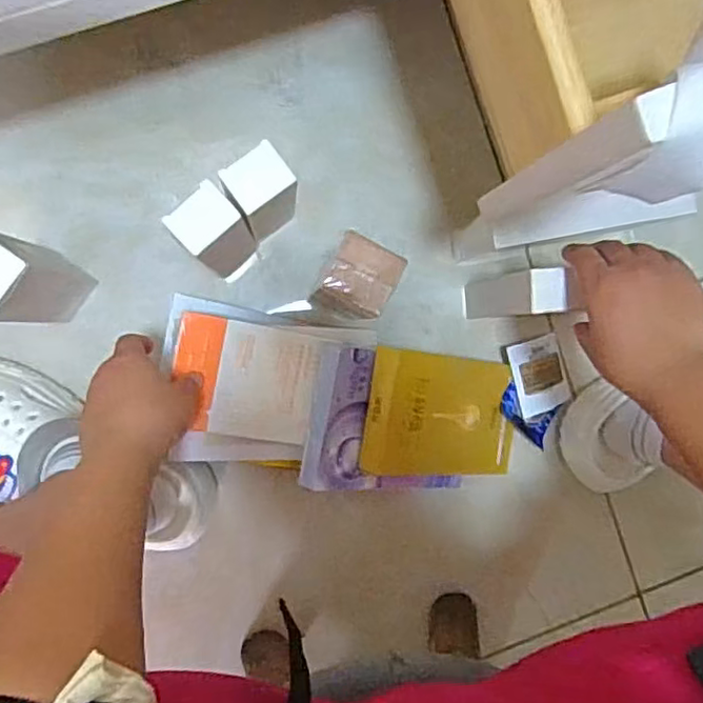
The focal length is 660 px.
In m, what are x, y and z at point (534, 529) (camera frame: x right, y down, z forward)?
(0.192, 0.188, 0.696)

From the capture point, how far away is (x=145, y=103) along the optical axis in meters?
0.607

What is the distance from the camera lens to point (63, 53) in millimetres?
618

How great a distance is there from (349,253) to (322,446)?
0.521 ft

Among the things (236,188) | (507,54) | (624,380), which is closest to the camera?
(507,54)

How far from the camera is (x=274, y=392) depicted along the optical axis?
54.5 cm

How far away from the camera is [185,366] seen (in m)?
0.526

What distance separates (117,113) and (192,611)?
1.543 ft

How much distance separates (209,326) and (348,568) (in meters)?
0.284

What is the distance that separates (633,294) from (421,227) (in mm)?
264

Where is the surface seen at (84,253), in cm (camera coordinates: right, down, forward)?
(-24.8, -9.1, 61.3)

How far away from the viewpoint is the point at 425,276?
65.1 cm

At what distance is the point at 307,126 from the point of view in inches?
24.61

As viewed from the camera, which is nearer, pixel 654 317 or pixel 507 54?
pixel 507 54

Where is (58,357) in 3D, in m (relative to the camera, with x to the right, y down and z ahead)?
(-0.274, 0.005, 0.617)

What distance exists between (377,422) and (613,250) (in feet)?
0.736

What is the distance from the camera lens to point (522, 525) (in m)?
0.690

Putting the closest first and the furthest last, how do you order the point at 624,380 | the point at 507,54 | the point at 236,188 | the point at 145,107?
the point at 507,54
the point at 624,380
the point at 236,188
the point at 145,107

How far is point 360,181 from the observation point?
63.4cm

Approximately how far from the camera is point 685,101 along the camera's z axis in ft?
0.773

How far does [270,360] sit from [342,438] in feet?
0.291

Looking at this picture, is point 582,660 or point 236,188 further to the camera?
point 236,188

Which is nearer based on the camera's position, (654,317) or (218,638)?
(654,317)
